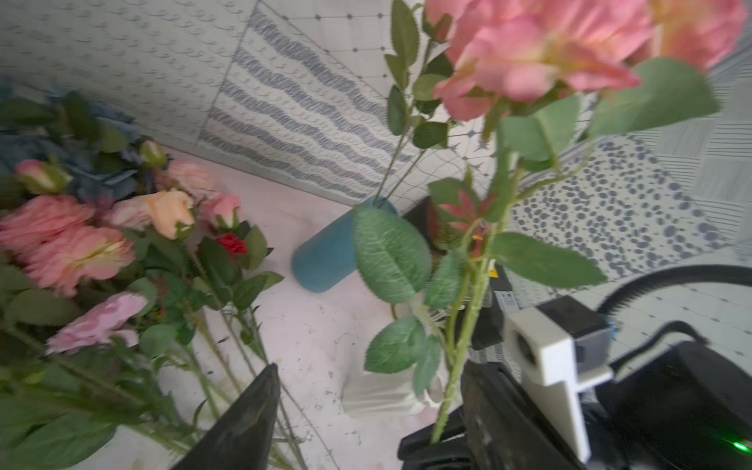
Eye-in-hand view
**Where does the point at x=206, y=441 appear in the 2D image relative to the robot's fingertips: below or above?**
below

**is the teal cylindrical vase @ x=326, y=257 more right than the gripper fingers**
no

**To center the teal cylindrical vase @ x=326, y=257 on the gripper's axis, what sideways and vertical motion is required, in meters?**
left: 0.074 m, down: 0.151 m

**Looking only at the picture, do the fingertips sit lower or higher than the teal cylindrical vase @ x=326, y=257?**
lower

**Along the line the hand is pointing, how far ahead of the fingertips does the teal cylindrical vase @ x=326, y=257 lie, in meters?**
approximately 0.311 m

